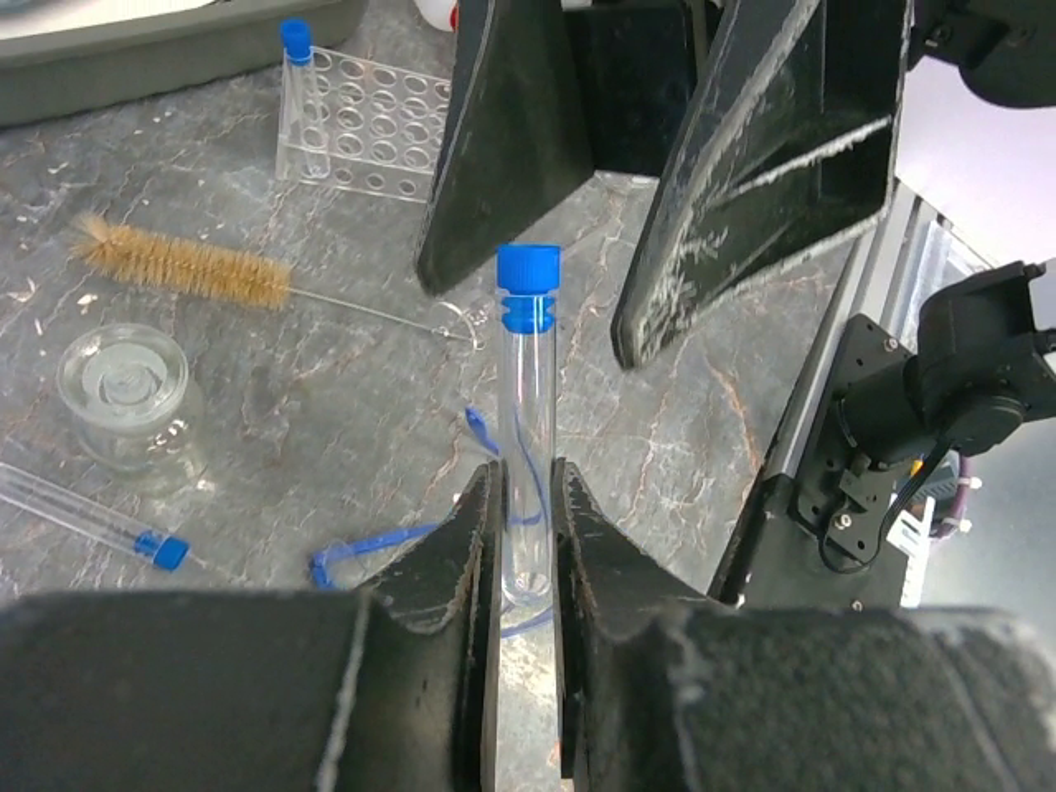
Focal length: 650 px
<question>If the grey tray seen at column 63, row 73 stays put, does the blue-capped tube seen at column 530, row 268 need a nudge closer to the camera or farther from the camera to meet it?</question>
<answer>Farther</answer>
<question>which way does the grey tray seen at column 63, row 73 need to move to get to the blue-capped tube? left or right?</question>
<answer>Right</answer>
<question>Picture-wise, does getting the blue-capped tube to the grey tray seen at column 63, row 73 require moving it down or up?</question>
<answer>Up</answer>
